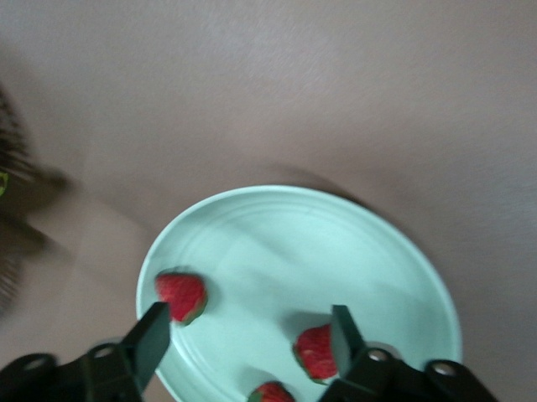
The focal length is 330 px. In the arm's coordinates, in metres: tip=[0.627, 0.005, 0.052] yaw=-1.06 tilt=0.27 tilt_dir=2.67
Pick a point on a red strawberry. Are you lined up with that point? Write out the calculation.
Red strawberry: pixel (183, 291)
Going straight down, the gripper lands at: (274, 279)
Offset right in the image: about -0.056 m
Offset up in the image: about -0.004 m
Image right, in the arm's axes = (cos(yaw), sin(yaw)) = (cos(-1.06), sin(-1.06)) = (0.489, -0.872)
Image up, in the arm's axes = (-sin(yaw), cos(yaw)) = (0.872, 0.489)
Move = offset right * image right + offset up * image up = -0.056 * (0.489, -0.872) + (-0.004) * (0.872, 0.489) = (-0.031, 0.047) m
Target = tip + move = (0.627, 0.005) + (-0.031, 0.047) = (0.596, 0.052) m
Distance to move = sqrt((-0.031)^2 + 0.047^2) = 0.056 m
Lined up (within 0.02 m)? 0.056 >= 0.02, so no
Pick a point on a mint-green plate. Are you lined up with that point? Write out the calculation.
Mint-green plate: pixel (282, 253)
Going straight down, the gripper lands at: (274, 279)
Offset right in the image: about 0.005 m
Offset up in the image: about 0.019 m
Image right, in the arm's axes = (cos(yaw), sin(yaw)) = (cos(-1.06), sin(-1.06)) = (0.489, -0.872)
Image up, in the arm's axes = (-sin(yaw), cos(yaw)) = (0.872, 0.489)
Move = offset right * image right + offset up * image up = 0.005 * (0.489, -0.872) + 0.019 * (0.872, 0.489) = (0.019, 0.005) m
Target = tip + move = (0.627, 0.005) + (0.019, 0.005) = (0.646, 0.010) m
Distance to move = sqrt(0.019^2 + 0.005^2) = 0.01965 m
Lined up (within 0.02 m)? 0.01965 < 0.02, so yes
